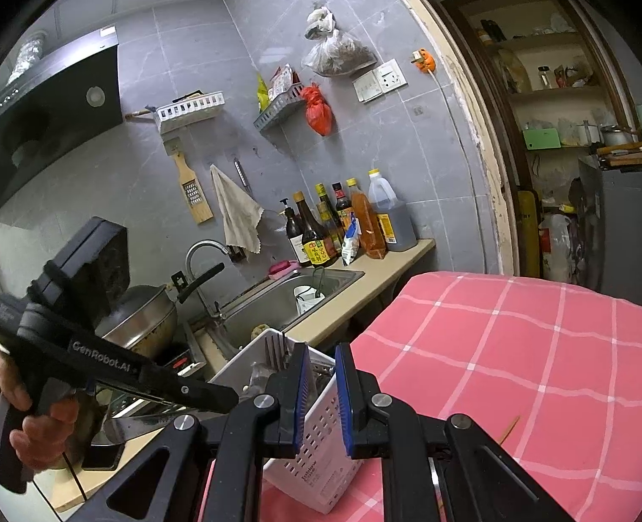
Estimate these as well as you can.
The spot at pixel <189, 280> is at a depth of 73.5 cm.
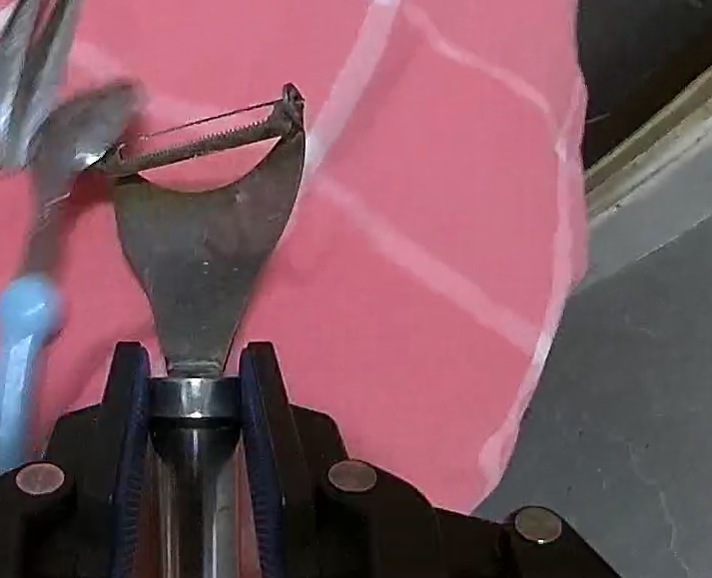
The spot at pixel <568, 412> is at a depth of 84.6 cm.
